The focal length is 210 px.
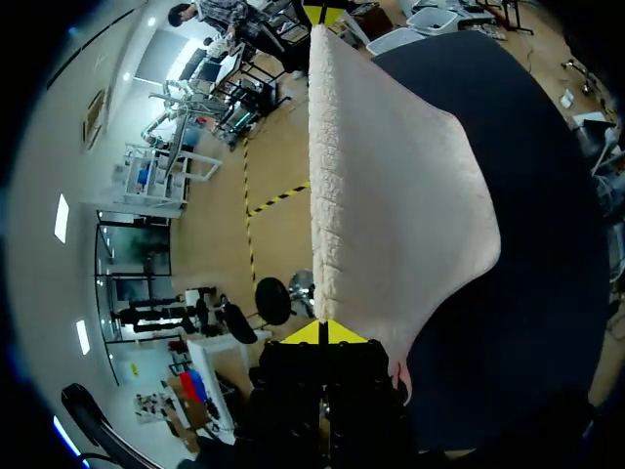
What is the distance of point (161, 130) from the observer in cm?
242.2

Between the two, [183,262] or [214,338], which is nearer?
[214,338]

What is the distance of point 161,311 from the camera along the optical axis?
6.351ft

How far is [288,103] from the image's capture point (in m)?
1.747

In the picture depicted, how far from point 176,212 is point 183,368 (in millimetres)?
3052

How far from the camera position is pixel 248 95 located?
1765mm

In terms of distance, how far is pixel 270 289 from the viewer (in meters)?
1.235

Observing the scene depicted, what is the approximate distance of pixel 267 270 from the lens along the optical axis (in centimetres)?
180.2

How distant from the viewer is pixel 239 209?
2.111 m

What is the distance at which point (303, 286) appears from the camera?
150.6 centimetres

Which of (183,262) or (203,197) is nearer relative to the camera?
(203,197)

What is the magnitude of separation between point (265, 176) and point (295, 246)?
2.606 feet

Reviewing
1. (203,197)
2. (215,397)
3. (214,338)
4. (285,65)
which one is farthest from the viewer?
(203,197)

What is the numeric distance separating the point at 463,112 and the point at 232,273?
2.351 meters

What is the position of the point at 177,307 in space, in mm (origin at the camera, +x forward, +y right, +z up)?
(2176, -1912, -861)

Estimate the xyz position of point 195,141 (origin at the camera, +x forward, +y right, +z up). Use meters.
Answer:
(3.345, -2.596, 2.106)

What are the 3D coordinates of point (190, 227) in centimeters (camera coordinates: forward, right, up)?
(305.9, -223.8, 26.6)

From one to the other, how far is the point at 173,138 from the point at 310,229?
105.28 inches

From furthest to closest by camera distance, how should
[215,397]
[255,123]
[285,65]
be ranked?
[255,123] → [285,65] → [215,397]

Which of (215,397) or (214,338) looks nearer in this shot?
(215,397)

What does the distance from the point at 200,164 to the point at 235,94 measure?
1631 millimetres

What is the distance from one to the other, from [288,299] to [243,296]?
3.532 ft

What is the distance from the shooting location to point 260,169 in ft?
6.326
